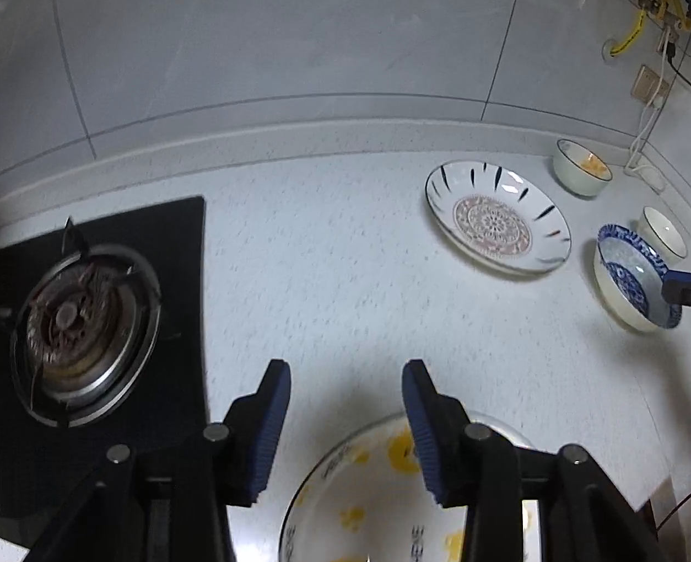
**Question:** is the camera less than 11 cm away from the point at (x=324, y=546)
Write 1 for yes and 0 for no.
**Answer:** 0

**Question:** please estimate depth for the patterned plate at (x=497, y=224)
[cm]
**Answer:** 40.8 cm

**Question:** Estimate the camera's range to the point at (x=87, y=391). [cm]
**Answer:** 23.2 cm

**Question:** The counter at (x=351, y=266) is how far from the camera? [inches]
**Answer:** 13.9 in

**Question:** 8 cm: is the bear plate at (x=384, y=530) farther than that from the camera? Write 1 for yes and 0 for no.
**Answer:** 1

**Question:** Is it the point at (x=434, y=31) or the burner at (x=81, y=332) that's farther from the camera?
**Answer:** The point at (x=434, y=31)

